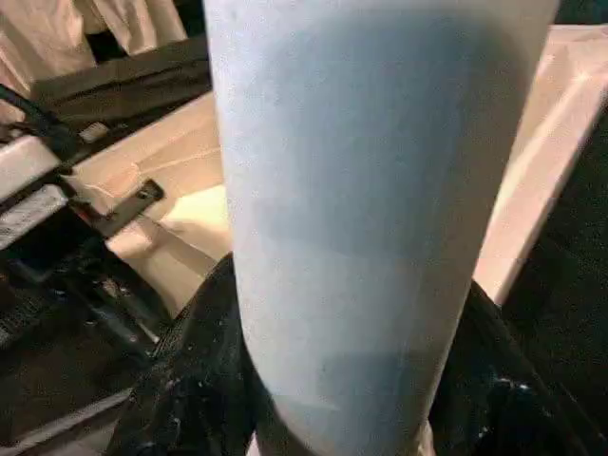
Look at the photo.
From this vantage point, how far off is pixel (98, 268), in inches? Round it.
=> 8 inches
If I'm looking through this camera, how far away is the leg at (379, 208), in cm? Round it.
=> 5 centimeters
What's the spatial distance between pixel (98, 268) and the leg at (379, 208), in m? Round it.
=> 0.21 meters
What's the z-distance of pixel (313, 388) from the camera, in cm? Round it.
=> 7 centimeters
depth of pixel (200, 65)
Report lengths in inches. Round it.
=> 26 inches
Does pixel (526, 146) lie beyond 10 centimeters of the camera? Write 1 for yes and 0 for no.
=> 1
